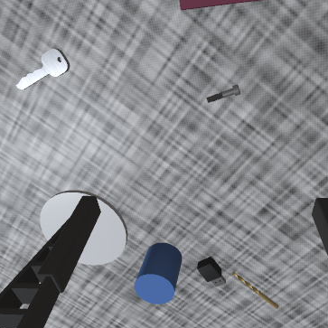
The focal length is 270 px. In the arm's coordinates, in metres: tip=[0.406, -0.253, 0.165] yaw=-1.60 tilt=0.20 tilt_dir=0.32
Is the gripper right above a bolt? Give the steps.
Bolt: at (224, 94)
Spot straight below the gripper: (216, 133)
Error right in the picture ≈ 0.006 m
Error up in the picture ≈ 0.033 m
Picture right, in the arm's axes = (cos(yaw), sin(yaw)) = (cos(-1.60), sin(-1.60)) = (-0.029, -1.000)
Picture up, in the arm's axes = (-sin(yaw), cos(yaw)) = (1.000, -0.029)
Move = error right · picture right + error up · picture up = 0.006 · (-0.029, -1.000) + 0.033 · (1.000, -0.029) = (0.033, -0.007) m
Goal = tip + move = (0.406, -0.253) + (0.033, -0.007) = (0.439, -0.260) m
Distance to move = √(0.033² + (-0.007)²) = 0.034 m
Lined up (within 0.02 m)? 0.034 ≥ 0.02, so no
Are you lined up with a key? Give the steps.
Key: at (47, 68)
Spot straight below the gripper: (216, 133)
Error right in the picture ≈ -0.134 m
Error up in the picture ≈ 0.052 m
Picture right, in the arm's axes = (cos(yaw), sin(yaw)) = (cos(-1.60), sin(-1.60)) = (-0.029, -1.000)
Picture up, in the arm's axes = (-sin(yaw), cos(yaw)) = (1.000, -0.029)
Move = error right · picture right + error up · picture up = -0.134 · (-0.029, -1.000) + 0.052 · (1.000, -0.029) = (0.056, 0.132) m
Goal = tip + move = (0.406, -0.253) + (0.056, 0.132) = (0.462, -0.121) m
Distance to move = √(0.056² + 0.132²) = 0.143 m
Lined up (within 0.02 m)? 0.143 ≥ 0.02, so no
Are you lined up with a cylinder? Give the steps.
Cylinder: at (159, 274)
Spot straight below the gripper: (216, 133)
Error right in the picture ≈ -0.048 m
Error up in the picture ≈ -0.118 m
Picture right, in the arm's axes = (cos(yaw), sin(yaw)) = (cos(-1.60), sin(-1.60)) = (-0.029, -1.000)
Picture up, in the arm's axes = (-sin(yaw), cos(yaw)) = (1.000, -0.029)
Move = error right · picture right + error up · picture up = -0.048 · (-0.029, -1.000) + (-0.118) · (1.000, -0.029) = (-0.117, 0.051) m
Goal = tip + move = (0.406, -0.253) + (-0.117, 0.051) = (0.289, -0.202) m
Distance to move = √((-0.117)² + 0.051²) = 0.128 m
Lined up (within 0.02 m)? 0.128 ≥ 0.02, so no
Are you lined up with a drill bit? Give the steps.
Drill bit: at (257, 291)
Spot straight below the gripper: (216, 133)
Error right in the picture ≈ 0.041 m
Error up in the picture ≈ -0.171 m
Picture right, in the arm's axes = (cos(yaw), sin(yaw)) = (cos(-1.60), sin(-1.60)) = (-0.029, -1.000)
Picture up, in the arm's axes = (-sin(yaw), cos(yaw)) = (1.000, -0.029)
Move = error right · picture right + error up · picture up = 0.041 · (-0.029, -1.000) + (-0.171) · (1.000, -0.029) = (-0.172, -0.036) m
Goal = tip + move = (0.406, -0.253) + (-0.172, -0.036) = (0.234, -0.289) m
Distance to move = √((-0.172)² + (-0.036)²) = 0.176 m
Lined up (within 0.02 m)? 0.176 ≥ 0.02, so no
